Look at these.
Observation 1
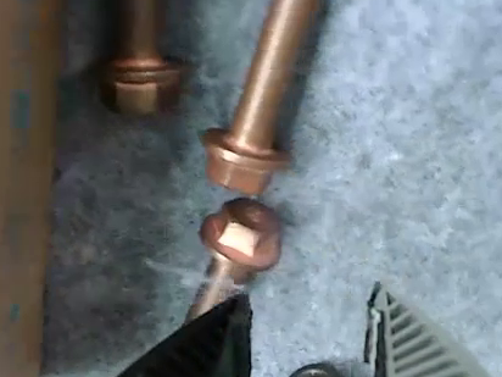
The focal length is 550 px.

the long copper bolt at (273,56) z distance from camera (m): 0.117
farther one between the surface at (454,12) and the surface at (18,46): surface at (454,12)
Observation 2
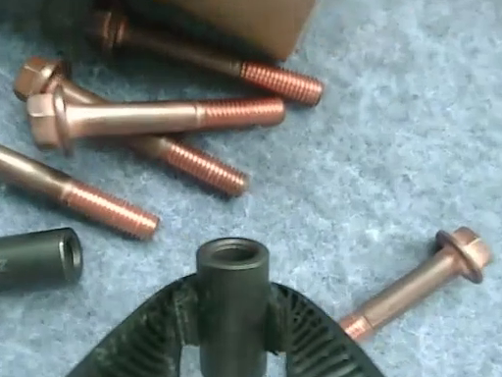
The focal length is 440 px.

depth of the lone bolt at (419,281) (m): 0.142
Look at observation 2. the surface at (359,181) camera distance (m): 0.151
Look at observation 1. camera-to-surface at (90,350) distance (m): 0.159
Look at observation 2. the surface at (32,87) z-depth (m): 0.131
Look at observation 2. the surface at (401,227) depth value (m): 0.152
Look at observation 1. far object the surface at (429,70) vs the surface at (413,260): surface at (413,260)
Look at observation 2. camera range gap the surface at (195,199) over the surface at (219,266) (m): 0.040
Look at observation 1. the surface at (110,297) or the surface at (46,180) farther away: surface at (110,297)
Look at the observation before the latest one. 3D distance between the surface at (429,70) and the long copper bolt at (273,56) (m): 0.037
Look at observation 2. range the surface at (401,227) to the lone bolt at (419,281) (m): 0.020
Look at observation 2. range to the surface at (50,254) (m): 0.128
